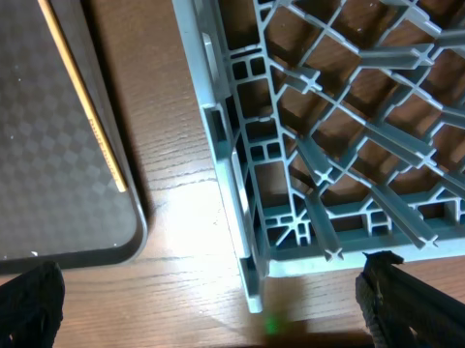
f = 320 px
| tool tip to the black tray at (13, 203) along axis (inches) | 8.2 |
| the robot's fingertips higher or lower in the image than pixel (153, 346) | higher |
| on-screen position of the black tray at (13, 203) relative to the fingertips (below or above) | above |
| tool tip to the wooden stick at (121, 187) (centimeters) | 21.7 |
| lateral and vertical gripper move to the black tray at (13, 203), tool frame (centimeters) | 20.2 to the left, 9.3 down |
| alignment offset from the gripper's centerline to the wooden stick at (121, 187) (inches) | 3.2 to the left, 2.5 down |
